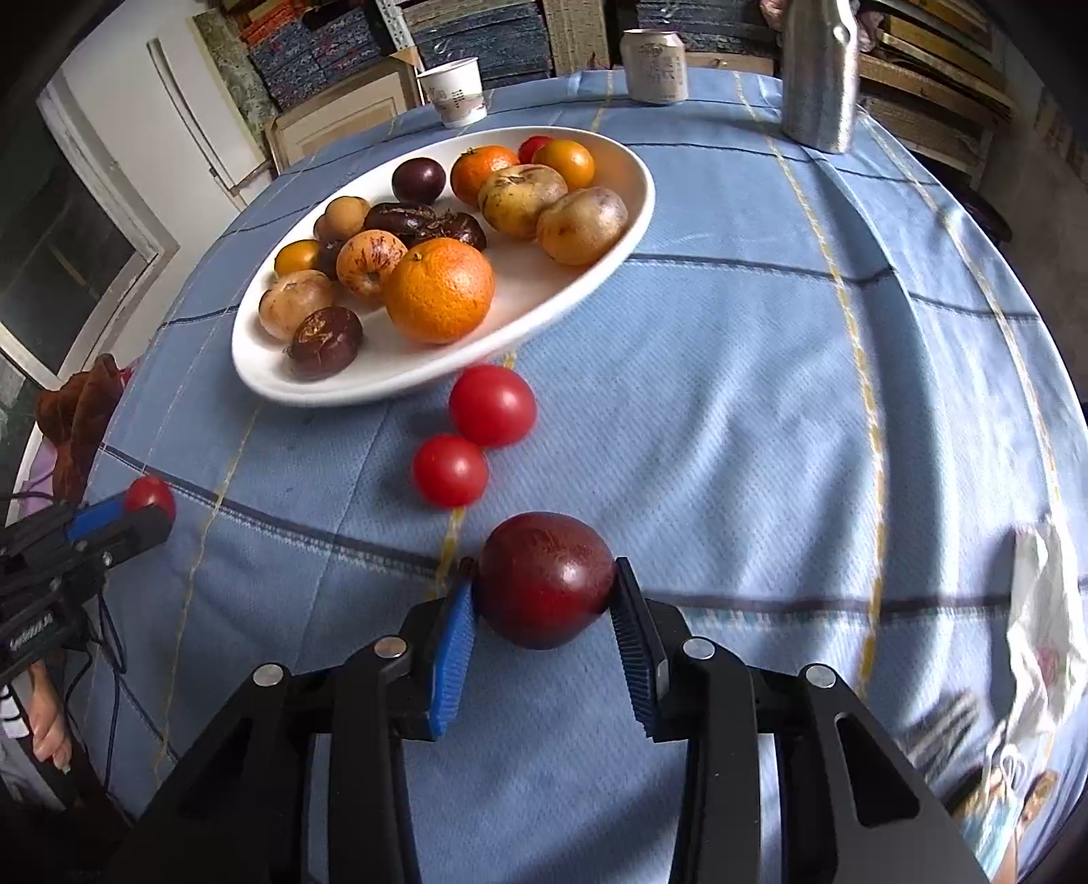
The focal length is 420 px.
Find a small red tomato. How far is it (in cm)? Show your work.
Position in the image: (493, 406)
Opposite edges: (454, 387), (531, 426)
Size in the image = √((531 - 454)² + (426 - 387)²) = 86 px
Physical size ≈ 3.0 cm
Distance = focal length × physical size / size in the image = 420 × 3.0 / 86 = 14.7 cm
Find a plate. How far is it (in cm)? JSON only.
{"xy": [538, 290], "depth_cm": 18.1}
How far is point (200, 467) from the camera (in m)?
0.202
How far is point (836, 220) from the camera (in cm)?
18.1
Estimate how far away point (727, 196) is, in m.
0.205
